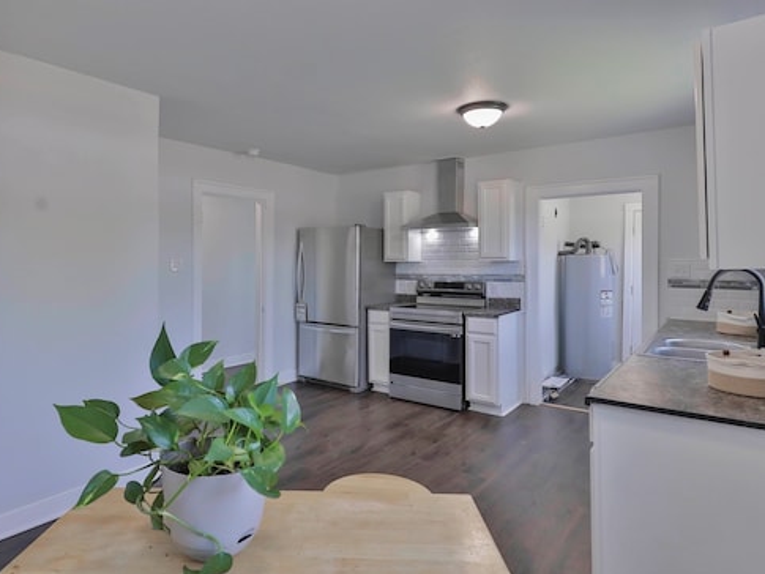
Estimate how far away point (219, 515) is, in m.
0.796
